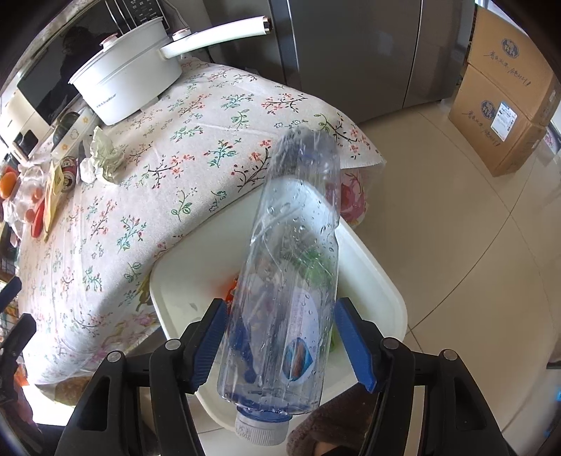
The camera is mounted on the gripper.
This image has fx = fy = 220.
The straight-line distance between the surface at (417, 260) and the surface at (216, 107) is 50.2 centimetres.
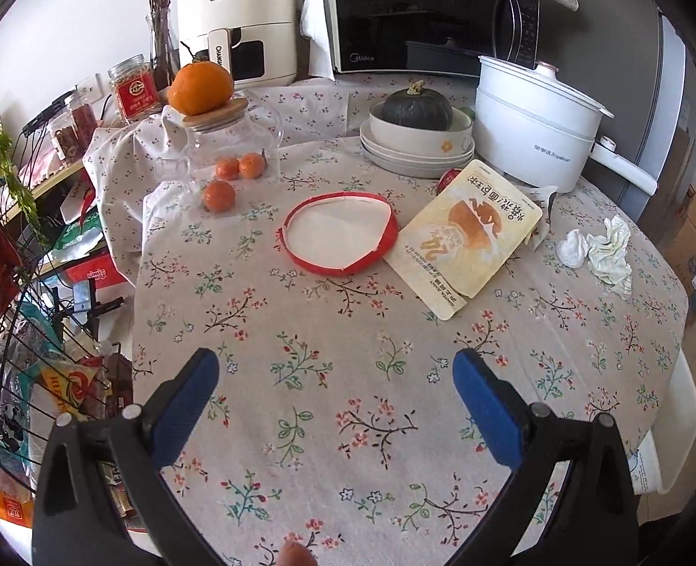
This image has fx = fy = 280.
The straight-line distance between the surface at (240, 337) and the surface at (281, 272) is 7.5 centimetres.
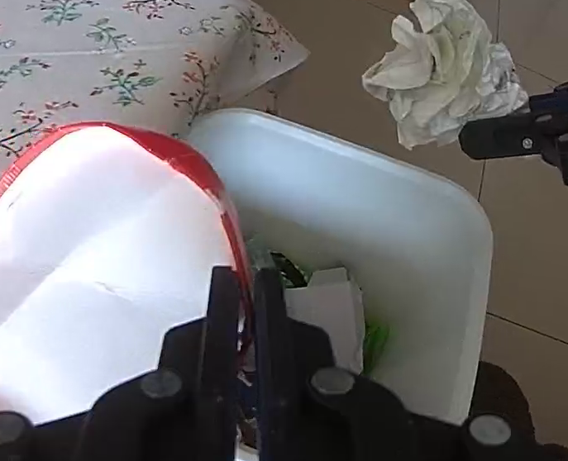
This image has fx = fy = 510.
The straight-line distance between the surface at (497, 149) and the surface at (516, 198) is 56.5 centimetres.
